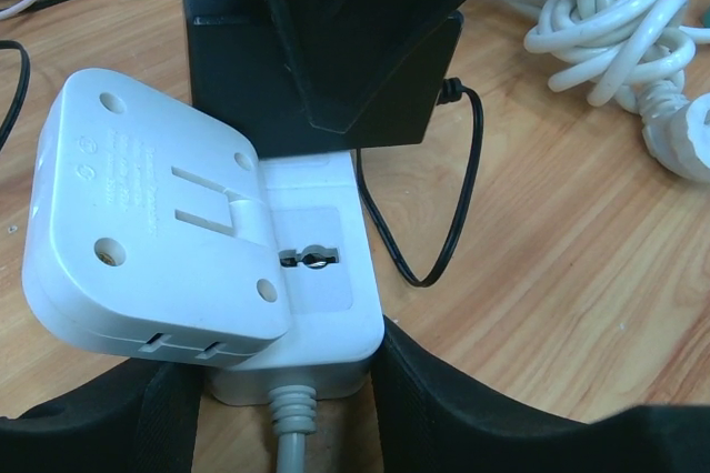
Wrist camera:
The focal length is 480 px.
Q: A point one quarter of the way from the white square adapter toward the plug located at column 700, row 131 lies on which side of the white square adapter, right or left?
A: right
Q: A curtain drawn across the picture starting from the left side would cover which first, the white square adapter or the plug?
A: the white square adapter
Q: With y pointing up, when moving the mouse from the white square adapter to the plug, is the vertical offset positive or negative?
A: positive
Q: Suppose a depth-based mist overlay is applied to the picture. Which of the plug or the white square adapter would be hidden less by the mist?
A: the white square adapter
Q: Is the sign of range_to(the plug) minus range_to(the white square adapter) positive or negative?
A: positive
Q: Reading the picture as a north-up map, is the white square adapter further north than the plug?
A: no
